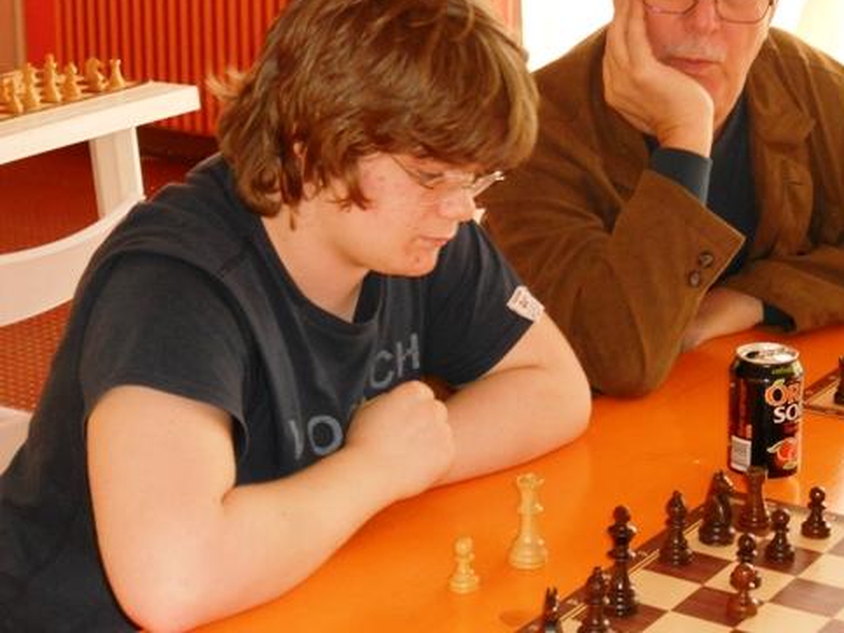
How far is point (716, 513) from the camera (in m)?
1.737
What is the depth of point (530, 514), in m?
1.653
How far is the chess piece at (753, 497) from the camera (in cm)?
175.5
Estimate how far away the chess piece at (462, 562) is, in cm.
168.1
